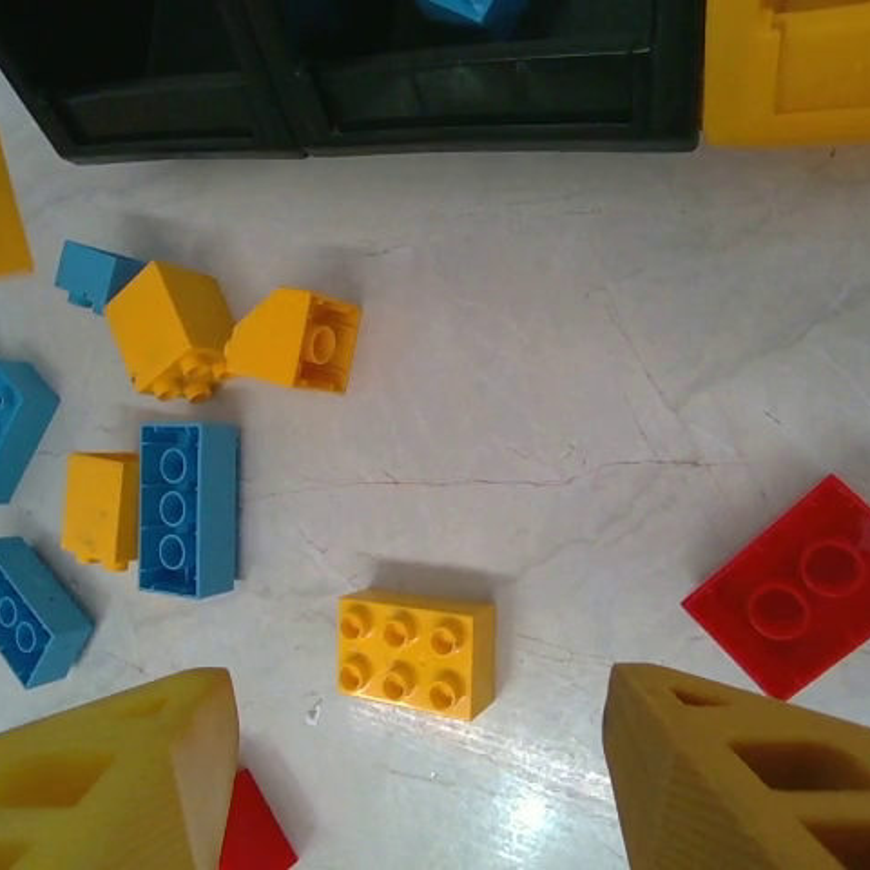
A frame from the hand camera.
Sliding a ruler held flat across the picture from its bottom edge upward, which of the blue lego at column 2, row 415 or the blue brick at column 187, row 548 does the ruler reach first?
=> the blue brick
If the blue brick at column 187, row 548 and the blue lego at column 2, row 415 were both pushed rightward across the camera's view, which of the blue brick at column 187, row 548 or the blue lego at column 2, row 415 would be in the lead?
=> the blue brick
Measuring horizontal pixel position from the image's left edge, is the blue lego at column 2, row 415 nearer to that edge than the blue brick at column 187, row 548?
=> yes
